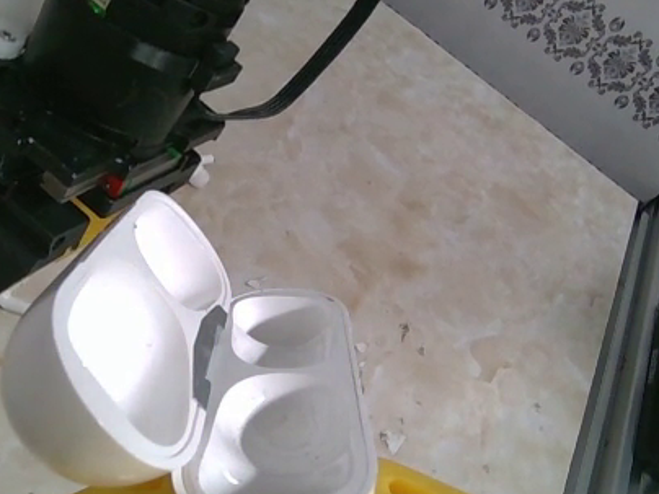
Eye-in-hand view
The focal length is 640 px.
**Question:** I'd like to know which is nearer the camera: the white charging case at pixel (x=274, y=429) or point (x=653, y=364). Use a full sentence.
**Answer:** Between the white charging case at pixel (x=274, y=429) and point (x=653, y=364), the one closer to the camera is the white charging case at pixel (x=274, y=429).

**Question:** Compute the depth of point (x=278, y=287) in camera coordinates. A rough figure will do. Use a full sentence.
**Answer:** The z-distance from the camera to point (x=278, y=287) is 0.38 meters.

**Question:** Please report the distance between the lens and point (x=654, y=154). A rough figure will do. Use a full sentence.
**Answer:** From the lens, point (x=654, y=154) is about 0.73 meters away.

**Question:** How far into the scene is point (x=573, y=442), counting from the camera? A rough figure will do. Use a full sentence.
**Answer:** Point (x=573, y=442) sits 0.41 meters from the camera.

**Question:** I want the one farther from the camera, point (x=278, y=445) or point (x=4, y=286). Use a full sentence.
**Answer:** Seen from the camera, of point (x=278, y=445) and point (x=4, y=286) the further one is point (x=4, y=286).

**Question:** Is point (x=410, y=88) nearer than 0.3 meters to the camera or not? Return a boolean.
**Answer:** False

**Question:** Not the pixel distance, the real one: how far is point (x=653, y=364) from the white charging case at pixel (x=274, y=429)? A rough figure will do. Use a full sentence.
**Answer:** Between point (x=653, y=364) and the white charging case at pixel (x=274, y=429), the distance is 0.51 meters.

